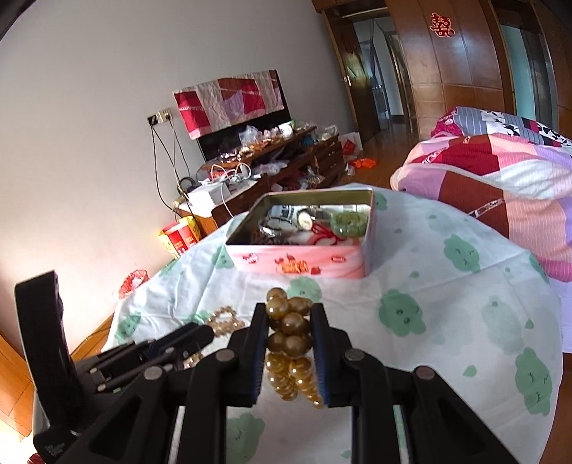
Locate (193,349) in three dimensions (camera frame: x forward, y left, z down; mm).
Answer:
(157, 72, 90)

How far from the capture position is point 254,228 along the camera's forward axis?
40.3cm

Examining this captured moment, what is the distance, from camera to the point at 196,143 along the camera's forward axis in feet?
4.962

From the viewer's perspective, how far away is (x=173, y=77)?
1271mm

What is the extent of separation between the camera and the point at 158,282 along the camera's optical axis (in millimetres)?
369

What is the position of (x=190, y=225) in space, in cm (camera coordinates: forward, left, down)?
(135.1, 57.7, -4.7)

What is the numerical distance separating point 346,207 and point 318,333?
326 millimetres

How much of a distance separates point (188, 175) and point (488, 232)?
5.397 feet

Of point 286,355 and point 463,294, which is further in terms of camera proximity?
point 463,294

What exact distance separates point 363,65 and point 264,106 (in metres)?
2.497

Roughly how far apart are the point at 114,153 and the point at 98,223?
443mm

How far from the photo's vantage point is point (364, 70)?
2967mm

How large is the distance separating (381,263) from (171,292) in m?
0.316

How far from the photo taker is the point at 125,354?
0.138 metres

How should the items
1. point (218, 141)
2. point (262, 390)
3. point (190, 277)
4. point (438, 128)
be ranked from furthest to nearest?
point (218, 141), point (438, 128), point (190, 277), point (262, 390)

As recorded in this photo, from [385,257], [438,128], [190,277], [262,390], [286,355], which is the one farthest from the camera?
[438,128]

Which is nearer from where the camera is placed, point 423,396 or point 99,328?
point 423,396

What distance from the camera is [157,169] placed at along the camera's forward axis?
1.355 meters

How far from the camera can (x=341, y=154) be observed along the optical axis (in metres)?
2.094

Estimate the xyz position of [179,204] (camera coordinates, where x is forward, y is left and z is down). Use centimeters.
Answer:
(145.2, 70.3, -19.2)

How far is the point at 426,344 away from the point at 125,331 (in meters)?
0.388

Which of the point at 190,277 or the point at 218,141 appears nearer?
the point at 190,277

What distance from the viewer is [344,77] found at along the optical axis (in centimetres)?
262.5
